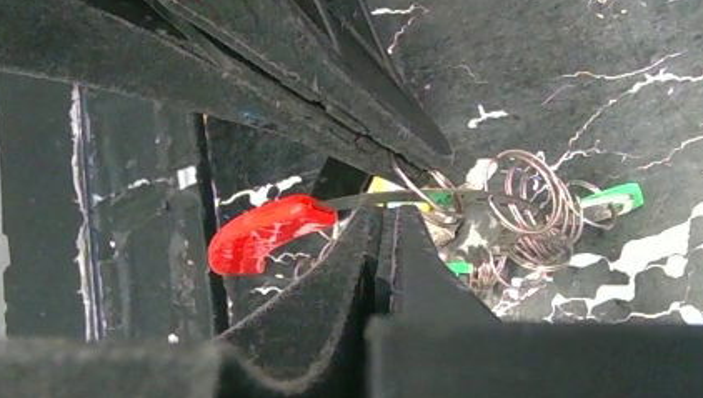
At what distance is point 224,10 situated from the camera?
137mm

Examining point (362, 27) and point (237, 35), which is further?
point (362, 27)

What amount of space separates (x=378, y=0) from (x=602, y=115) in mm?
112

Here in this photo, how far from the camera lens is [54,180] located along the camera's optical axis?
0.38 m

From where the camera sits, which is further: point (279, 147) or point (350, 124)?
point (279, 147)

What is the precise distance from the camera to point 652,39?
0.26 metres

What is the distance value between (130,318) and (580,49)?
23.7cm

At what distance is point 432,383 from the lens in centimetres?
3.3

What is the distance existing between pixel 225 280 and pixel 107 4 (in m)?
0.21

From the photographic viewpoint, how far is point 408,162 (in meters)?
0.17

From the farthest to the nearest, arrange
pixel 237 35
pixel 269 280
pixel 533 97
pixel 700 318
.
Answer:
pixel 269 280
pixel 533 97
pixel 700 318
pixel 237 35

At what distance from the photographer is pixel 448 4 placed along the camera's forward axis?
0.991 feet

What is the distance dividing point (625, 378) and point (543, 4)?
275 mm

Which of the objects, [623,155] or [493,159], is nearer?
[623,155]

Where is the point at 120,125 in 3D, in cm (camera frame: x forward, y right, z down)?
(37.2, -11.4, -3.7)

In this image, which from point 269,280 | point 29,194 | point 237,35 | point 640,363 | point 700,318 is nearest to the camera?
point 640,363

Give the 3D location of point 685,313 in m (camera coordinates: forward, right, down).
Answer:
(0.249, 0.118, 0.041)

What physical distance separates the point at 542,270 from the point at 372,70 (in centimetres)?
13.6

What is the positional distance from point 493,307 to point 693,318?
0.07 metres

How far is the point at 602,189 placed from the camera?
266 mm

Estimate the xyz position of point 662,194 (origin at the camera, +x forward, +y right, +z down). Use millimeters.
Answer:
(257, 114, -2)

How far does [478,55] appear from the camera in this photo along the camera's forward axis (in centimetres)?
29.4

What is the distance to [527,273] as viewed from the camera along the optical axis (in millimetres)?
275
